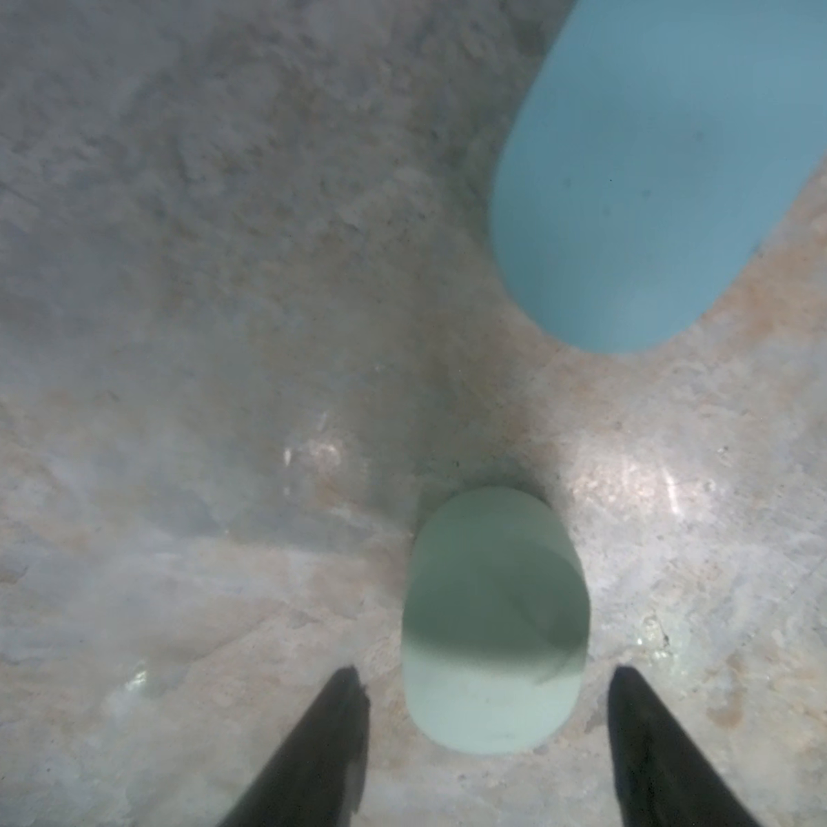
Question: What's the fingertip-to-target distance if the target is the rounded mint-green earbud case @ (x=493, y=622) in inches?
Answer: Around 0.5 inches to the rounded mint-green earbud case @ (x=493, y=622).

